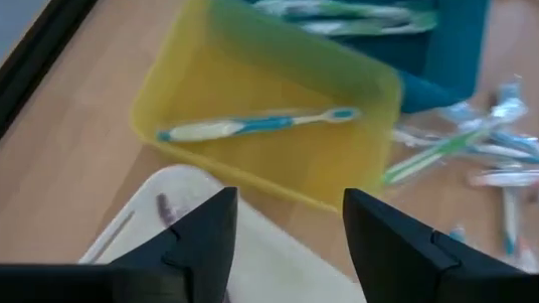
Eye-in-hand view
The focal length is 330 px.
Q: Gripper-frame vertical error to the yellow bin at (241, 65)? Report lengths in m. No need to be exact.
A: up: 0.02 m
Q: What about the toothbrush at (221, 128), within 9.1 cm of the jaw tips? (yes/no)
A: no
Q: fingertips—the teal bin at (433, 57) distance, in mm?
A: 319 mm
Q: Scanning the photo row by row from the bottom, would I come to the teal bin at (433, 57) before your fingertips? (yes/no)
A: no
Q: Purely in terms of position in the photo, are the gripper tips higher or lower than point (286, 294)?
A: higher
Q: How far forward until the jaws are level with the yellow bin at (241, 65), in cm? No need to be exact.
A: 22 cm
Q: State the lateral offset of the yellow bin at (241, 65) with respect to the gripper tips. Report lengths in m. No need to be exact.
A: left: 0.03 m
